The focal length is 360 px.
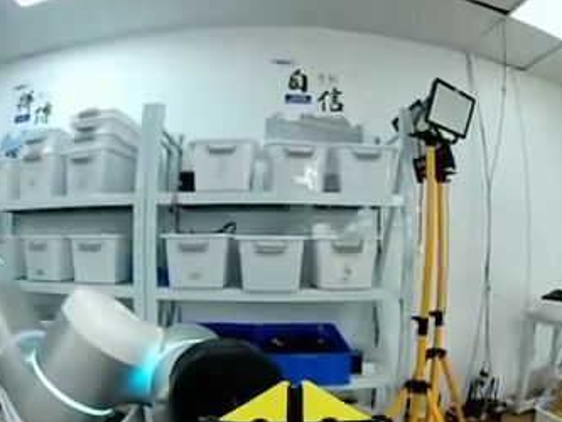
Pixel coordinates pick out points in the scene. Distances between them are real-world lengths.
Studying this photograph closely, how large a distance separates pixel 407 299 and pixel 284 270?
0.57m

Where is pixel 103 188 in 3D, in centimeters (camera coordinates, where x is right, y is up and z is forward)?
(-83.4, 12.7, 153.6)

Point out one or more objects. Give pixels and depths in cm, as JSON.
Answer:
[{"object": "white wall", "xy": [561, 149], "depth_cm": 228.1}]

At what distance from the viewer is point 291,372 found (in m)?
1.38

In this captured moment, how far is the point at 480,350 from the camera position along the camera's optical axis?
203.8 cm

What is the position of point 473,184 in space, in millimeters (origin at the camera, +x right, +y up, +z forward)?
(1289, 209, 2158)

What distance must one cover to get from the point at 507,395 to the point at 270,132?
2.56m

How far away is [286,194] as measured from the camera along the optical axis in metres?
1.52

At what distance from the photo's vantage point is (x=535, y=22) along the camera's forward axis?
5.484 feet

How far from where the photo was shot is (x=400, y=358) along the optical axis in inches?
57.66

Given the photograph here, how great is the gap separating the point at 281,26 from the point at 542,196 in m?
2.29

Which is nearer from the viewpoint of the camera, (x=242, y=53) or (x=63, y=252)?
(x=63, y=252)

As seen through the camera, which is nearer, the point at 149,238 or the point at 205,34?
the point at 149,238

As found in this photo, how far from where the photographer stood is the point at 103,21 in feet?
6.38

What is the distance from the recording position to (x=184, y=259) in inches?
56.45

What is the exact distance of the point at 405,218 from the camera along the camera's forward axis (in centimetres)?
152.6

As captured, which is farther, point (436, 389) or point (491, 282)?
point (491, 282)

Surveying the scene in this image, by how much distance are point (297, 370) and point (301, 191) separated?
2.503 feet
